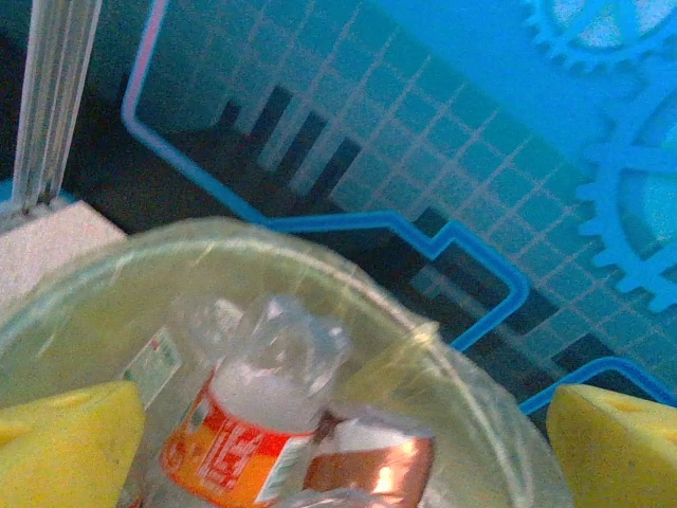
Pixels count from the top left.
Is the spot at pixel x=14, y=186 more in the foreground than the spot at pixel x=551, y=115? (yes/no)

No.

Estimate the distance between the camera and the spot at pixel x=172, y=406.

Roughly 23.0cm from the viewpoint.

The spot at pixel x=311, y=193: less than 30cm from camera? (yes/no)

No.

